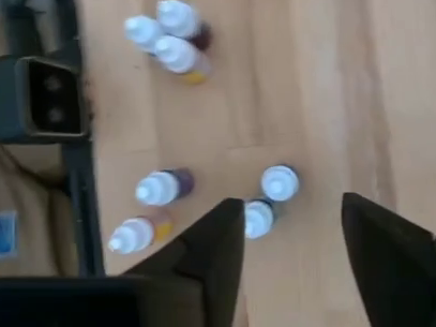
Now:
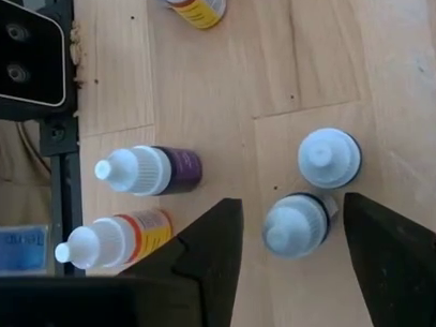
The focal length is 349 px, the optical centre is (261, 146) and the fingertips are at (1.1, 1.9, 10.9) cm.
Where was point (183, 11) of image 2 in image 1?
[182, 76]
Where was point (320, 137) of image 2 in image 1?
[274, 164]
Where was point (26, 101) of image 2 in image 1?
[64, 135]
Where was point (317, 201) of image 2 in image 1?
[269, 205]
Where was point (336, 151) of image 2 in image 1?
[285, 174]
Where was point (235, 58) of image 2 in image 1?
[216, 107]
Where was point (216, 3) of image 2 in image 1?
[204, 70]
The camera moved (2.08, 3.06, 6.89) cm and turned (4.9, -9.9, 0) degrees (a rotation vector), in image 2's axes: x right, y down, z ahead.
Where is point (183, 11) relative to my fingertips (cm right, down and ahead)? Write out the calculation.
In image 1: (182, 76)
Lens distortion: small
Corrected for the turn = (182, 76) rotated by (-4.9, 9.9, 0) degrees = (244, 108)
Shift in y = 108 - 11 = 97 px
Pixels from centre = 108 - 146 = -38 px
Depth = (focal length * move down - pixels from centre * move ahead) / shift = (349 * 3.06 - (-38) * 6.89) / 97 = (1067.94 - (-261.82)) / 97 = 1329.76 / 97 = 13.7 cm
Right of the camera = (x - centre x) * depth / focal length = (183 - 261) * 13.7 / 349 = -3.1 cm
Down from the camera = (y - centre y) * depth / focal length = (11 - 146) * 13.7 / 349 = -5.3 cm
From the fingertips = (right, down, depth) - fingertips = (-3.1, -5.3, 13.7) - (1.1, 1.9, 10.9) = (-4.2, -7.2, 2.8) cm
Would the fingertips close on that exact spot? no
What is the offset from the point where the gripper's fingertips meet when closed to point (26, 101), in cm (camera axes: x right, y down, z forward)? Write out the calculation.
In image 1: (64, 135)
Lens distortion: small
Corrected for the turn = (64, 135) rotated by (-4.9, 9.9, 0) degrees = (137, 165)
Shift in x = 137 - 26 = 111 px
Pixels from centre = 137 - 261 = -124 px
Depth = (focal length * move right - pixels from centre * move ahead) / shift = (349 * 2.08 - (-124) * 6.89) / 111 = (725.92 - (-854.36)) / 111 = 1580.28 / 111 = 14.2 cm
Right of the camera ≈ -9.7 cm
Down from the camera ≈ -1.9 cm
From the fingertips = (right, down, depth) - fingertips = (-9.7, -1.9, 14.2) - (1.1, 1.9, 10.9) = (-10.8, -3.8, 3.3) cm
Would the fingertips close on that exact spot? no
